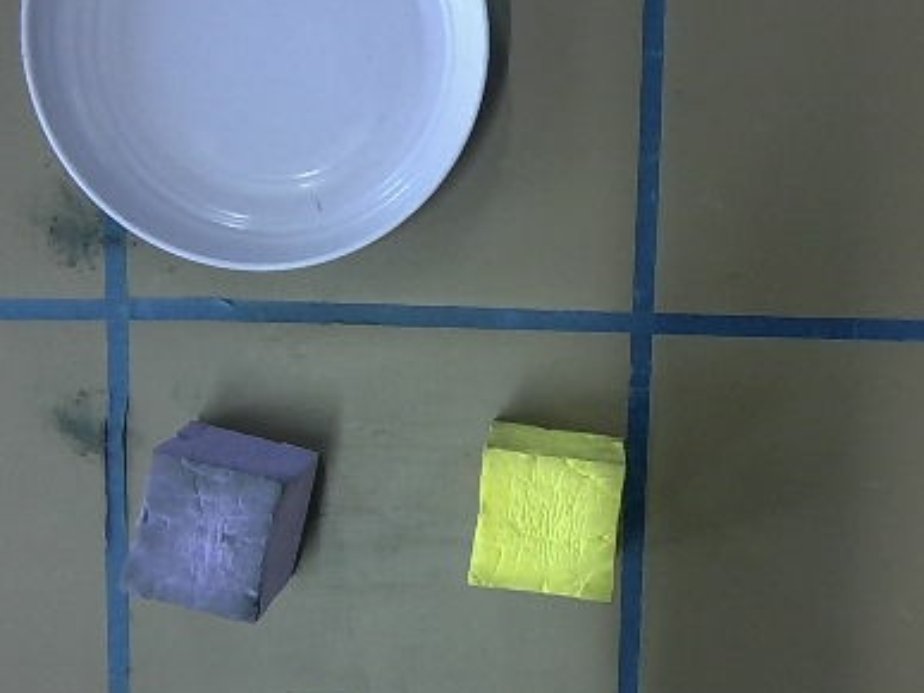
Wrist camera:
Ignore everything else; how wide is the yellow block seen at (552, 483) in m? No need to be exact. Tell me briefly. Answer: Best guess: 0.06 m.
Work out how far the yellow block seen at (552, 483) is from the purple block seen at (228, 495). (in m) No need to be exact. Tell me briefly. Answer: They're about 0.13 m apart.
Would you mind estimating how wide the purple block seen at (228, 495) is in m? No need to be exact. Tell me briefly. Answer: Looks like 0.07 m.
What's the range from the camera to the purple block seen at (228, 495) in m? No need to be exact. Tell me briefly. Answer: That's 0.46 m.
